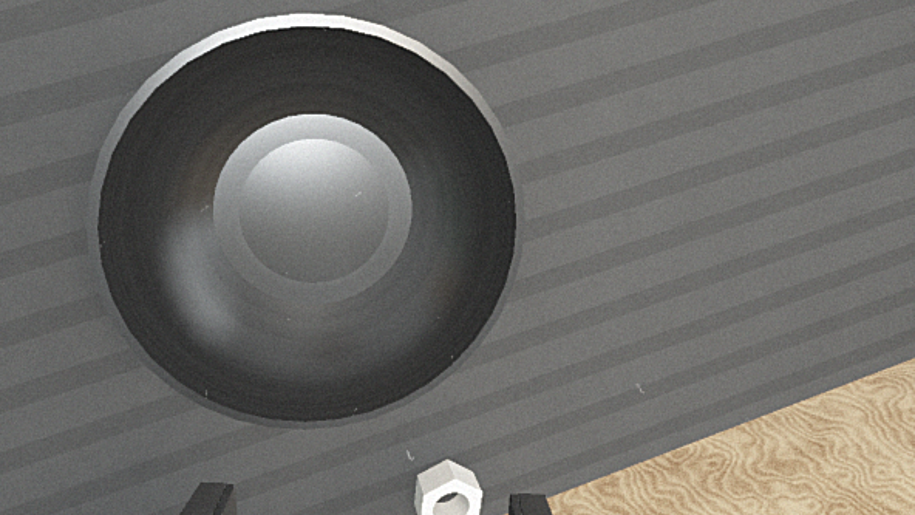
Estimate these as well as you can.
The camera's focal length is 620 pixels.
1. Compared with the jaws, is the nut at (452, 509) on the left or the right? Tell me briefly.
Right, judging by the image.
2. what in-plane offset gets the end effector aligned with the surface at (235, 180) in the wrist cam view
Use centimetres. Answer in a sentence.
It needs 5.3 cm left and 7.1 cm up.
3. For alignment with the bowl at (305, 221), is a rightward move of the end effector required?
No
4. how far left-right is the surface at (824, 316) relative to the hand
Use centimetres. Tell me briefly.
Just about 20.5 cm right.
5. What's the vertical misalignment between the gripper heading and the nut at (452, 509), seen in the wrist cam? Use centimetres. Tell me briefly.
About 8.2 cm down.
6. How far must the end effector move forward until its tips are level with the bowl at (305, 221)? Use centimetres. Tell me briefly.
8.3 cm.
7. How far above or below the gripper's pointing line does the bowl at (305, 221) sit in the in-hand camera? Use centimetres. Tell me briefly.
About 5.4 cm up.
